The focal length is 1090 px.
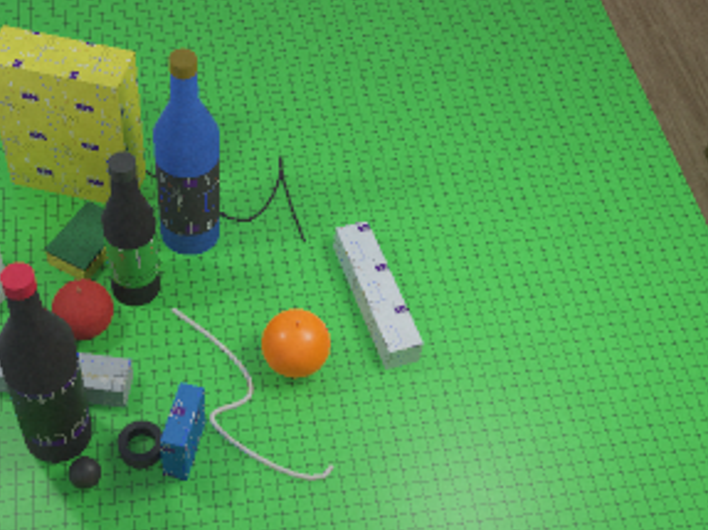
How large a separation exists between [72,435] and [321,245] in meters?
0.41

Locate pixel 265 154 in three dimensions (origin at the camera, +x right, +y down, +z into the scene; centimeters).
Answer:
(-12.2, -15.2, 147.8)

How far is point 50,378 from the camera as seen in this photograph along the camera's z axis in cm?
104.5

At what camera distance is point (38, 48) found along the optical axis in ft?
4.10

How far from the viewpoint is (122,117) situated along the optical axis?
1.27 m

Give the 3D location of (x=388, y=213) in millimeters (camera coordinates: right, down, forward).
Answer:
(44, -69, 1437)

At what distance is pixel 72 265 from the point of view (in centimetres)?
130.7

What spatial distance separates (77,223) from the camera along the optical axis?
1.34 meters

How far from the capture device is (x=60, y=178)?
1378 mm

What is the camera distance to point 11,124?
4.302ft

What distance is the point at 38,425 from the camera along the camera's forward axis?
1.11 m

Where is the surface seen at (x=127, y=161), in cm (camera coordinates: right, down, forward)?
(-24.2, -11.0, 114.6)

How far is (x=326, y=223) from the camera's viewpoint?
1417 mm

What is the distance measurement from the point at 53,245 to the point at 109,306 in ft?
0.42
